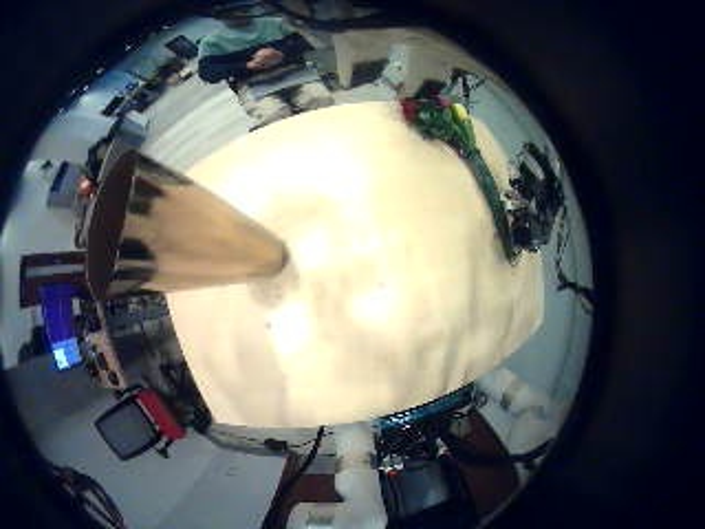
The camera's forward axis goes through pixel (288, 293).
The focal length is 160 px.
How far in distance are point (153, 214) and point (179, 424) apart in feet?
4.994

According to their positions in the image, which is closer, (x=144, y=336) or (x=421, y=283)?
(x=421, y=283)

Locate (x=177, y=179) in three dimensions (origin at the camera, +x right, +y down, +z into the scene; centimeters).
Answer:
(-7.3, -7.3, 7.8)

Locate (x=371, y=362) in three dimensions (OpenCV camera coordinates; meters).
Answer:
(0.164, 0.142, 0.302)

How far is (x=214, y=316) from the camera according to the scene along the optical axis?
37.1 centimetres

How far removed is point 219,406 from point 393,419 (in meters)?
0.508

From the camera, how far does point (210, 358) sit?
1.276 feet

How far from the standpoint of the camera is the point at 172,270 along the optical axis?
9.6 centimetres

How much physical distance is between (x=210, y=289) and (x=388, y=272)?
1.264 feet

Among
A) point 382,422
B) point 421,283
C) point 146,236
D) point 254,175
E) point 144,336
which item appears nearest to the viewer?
point 146,236

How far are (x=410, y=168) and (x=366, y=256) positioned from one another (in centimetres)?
22.9

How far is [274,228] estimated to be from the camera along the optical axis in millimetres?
319

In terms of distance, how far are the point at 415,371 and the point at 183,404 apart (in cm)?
185.7

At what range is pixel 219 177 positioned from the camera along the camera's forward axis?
13.20 inches

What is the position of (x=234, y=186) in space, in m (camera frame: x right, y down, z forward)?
(-0.131, -0.249, 0.329)

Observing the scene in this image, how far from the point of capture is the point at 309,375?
0.334 m

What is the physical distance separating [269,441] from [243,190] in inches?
74.38

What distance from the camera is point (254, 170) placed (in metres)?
0.315

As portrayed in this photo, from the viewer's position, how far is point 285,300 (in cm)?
32.9

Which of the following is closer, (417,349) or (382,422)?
(417,349)

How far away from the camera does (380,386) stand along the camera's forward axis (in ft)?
0.988

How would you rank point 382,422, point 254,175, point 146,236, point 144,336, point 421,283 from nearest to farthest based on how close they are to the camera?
point 146,236
point 421,283
point 254,175
point 382,422
point 144,336
